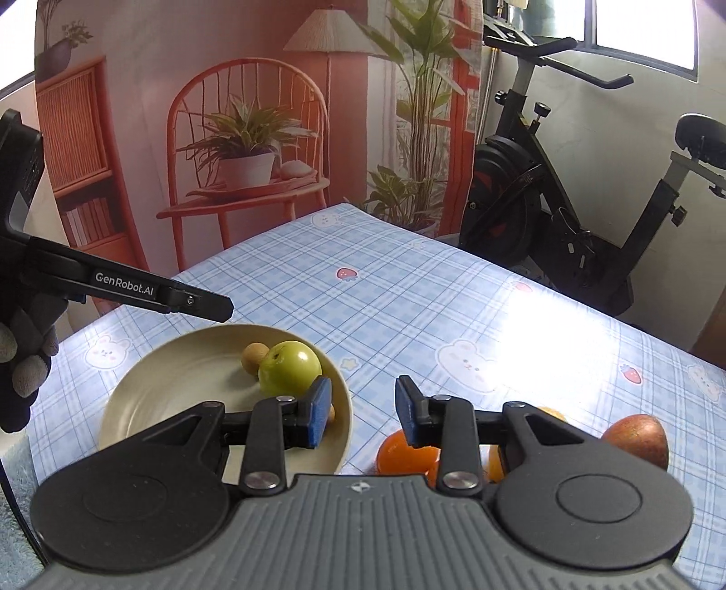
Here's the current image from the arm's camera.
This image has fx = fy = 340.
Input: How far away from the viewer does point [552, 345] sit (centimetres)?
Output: 30.7cm
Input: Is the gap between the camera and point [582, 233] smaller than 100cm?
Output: yes
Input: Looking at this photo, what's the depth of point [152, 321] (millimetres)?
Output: 329mm
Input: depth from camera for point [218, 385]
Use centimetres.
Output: 26.1cm
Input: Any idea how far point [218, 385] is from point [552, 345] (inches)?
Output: 12.6in
